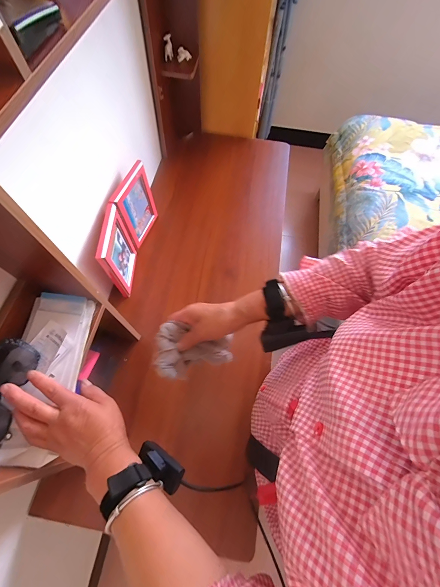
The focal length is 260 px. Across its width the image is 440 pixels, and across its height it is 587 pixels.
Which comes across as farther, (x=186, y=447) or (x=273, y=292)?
(x=186, y=447)

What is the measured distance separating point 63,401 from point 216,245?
1.826 ft

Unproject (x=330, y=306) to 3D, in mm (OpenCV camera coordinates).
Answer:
(155, 19, 371)

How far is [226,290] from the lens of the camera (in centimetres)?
72.7

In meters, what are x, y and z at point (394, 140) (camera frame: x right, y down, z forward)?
(0.779, -0.682, 1.178)

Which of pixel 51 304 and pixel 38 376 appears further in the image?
pixel 51 304

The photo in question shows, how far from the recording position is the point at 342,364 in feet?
0.82

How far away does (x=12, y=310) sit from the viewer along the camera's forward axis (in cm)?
39.9

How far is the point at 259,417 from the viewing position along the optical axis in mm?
406

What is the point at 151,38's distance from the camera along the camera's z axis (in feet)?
2.15

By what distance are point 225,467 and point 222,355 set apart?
292 mm

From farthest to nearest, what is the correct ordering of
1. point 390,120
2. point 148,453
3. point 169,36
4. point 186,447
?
point 390,120, point 169,36, point 186,447, point 148,453

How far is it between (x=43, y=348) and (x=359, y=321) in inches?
16.62

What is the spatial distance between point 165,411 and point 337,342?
458mm

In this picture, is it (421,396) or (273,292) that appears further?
(273,292)

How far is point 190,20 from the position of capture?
67.7 cm

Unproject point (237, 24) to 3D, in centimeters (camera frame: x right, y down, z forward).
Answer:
(4.6, -72.1, 70.8)

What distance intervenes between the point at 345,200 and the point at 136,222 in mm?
903

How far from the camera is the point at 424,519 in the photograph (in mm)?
132

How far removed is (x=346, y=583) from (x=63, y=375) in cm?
37.5

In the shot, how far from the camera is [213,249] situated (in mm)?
779

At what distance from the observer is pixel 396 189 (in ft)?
3.46

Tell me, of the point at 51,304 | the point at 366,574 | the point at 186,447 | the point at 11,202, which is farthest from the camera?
the point at 186,447
